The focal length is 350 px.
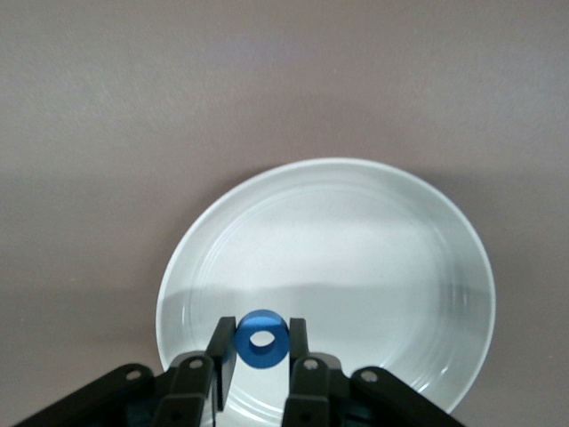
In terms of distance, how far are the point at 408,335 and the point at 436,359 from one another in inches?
0.91

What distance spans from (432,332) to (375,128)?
0.132m

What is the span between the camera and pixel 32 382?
22.4cm

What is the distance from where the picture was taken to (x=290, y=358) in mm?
126

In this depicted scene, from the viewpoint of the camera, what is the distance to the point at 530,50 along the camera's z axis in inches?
7.72

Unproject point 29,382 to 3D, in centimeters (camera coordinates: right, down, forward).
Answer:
(-16.8, 11.0, 22.3)

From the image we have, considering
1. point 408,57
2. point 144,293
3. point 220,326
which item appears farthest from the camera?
point 144,293

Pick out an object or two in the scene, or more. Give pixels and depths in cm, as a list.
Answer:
- beige plate (373,249): 20.8 cm

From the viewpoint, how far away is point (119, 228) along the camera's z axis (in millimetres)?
205

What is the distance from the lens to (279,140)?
19.9 cm

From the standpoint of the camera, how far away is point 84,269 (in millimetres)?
209

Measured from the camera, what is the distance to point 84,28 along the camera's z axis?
183 mm

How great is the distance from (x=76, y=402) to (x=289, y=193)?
133 millimetres

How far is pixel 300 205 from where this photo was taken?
19.9cm

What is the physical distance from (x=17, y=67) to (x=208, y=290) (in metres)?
0.161

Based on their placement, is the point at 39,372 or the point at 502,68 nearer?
the point at 502,68

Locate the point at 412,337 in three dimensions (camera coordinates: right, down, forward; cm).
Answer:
(8.1, 7.9, 22.0)

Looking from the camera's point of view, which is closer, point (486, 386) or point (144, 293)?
point (144, 293)
